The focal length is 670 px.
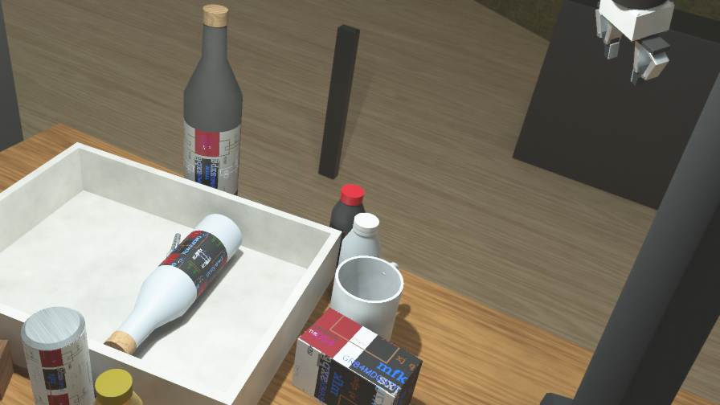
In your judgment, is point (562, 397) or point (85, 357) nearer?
point (562, 397)

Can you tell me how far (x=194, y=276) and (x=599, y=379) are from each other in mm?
496

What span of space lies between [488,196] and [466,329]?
1.56 m

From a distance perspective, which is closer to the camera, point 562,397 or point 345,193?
point 562,397

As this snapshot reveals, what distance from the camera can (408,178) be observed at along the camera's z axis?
2402 mm

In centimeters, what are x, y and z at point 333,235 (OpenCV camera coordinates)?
(-3.3, 4.3, 85.9)

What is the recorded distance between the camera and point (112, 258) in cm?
87.0

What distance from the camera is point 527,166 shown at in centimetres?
259.8

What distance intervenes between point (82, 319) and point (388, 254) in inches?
57.78

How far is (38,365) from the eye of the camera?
59.5 cm

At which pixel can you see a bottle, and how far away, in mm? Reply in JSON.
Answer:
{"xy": [178, 280], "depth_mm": 775}

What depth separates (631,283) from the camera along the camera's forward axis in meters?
0.43

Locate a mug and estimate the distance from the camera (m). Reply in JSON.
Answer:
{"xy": [368, 286], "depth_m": 0.816}

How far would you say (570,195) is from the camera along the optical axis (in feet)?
8.11

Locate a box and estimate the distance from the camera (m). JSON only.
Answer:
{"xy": [353, 365], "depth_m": 0.692}

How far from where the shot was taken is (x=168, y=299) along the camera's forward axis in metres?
0.76

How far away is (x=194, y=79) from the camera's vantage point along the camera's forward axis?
0.85 meters

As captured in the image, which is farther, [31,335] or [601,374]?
[31,335]

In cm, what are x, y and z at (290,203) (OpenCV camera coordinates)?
(-22.5, 0.4, 217.6)

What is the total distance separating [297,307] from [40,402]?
0.899 ft
